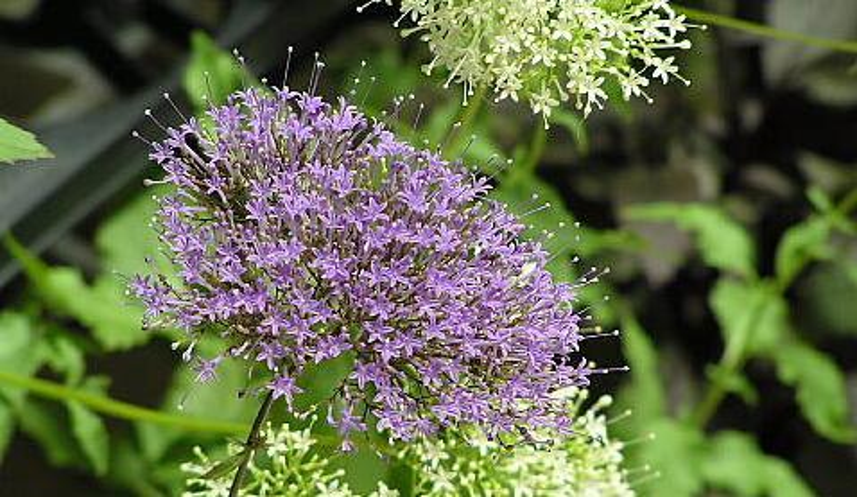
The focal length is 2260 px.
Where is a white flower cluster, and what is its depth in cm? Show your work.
Position in the image: (443, 465)
Opposite edges: (185, 472), (619, 454)
Size in the image = √((619 - 185)² + (472 - 454)²) = 434 px
True size ≈ 6.7 cm
Distance = focal length · true size / size in the image = 2260 · 6.7 / 434 = 34.9 cm
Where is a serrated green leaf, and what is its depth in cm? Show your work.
Position in the image: (707, 234)
Opposite edges: (635, 205), (755, 259)
Size in the image = √((755 - 635)² + (259 - 205)²) = 132 px
True size ≈ 3.2 cm
Distance = focal length · true size / size in the image = 2260 · 3.2 / 132 = 54.8 cm
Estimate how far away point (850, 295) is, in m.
0.711
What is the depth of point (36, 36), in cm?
68.1
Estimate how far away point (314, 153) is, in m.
0.310
